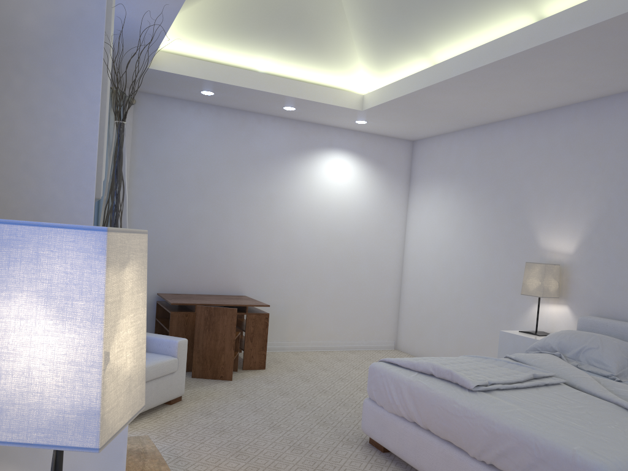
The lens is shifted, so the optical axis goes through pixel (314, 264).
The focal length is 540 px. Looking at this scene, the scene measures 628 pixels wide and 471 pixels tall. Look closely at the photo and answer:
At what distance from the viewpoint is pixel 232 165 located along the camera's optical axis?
5.55m

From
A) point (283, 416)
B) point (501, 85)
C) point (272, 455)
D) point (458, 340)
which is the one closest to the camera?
point (272, 455)

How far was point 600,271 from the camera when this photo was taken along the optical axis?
4150 millimetres

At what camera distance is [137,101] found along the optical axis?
202 inches

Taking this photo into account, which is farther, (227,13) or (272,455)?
(227,13)

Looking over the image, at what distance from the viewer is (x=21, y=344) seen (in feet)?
2.51

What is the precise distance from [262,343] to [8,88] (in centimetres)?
398

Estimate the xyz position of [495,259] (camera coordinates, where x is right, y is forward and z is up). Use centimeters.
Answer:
(172, 515, 5)

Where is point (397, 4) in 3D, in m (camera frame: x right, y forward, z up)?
(0.62, 4.04, 1.94)

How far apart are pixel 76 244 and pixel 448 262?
5.31 metres

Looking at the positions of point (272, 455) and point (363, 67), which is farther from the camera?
point (363, 67)

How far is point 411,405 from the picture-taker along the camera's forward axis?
289 centimetres

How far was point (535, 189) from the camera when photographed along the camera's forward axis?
4.76 metres

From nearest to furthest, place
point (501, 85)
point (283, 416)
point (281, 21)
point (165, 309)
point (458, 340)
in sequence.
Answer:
point (283, 416) → point (501, 85) → point (281, 21) → point (165, 309) → point (458, 340)

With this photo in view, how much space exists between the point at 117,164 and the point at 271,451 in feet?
7.12

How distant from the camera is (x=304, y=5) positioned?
171 inches

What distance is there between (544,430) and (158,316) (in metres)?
3.95

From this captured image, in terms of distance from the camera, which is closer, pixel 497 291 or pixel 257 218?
pixel 497 291

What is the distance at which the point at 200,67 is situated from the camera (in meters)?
4.53

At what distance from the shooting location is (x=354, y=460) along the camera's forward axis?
3.07 meters

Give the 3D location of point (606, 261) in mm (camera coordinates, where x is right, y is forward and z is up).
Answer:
(2210, 4107, 24)

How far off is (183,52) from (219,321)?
2286mm

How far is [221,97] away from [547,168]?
3.00 meters
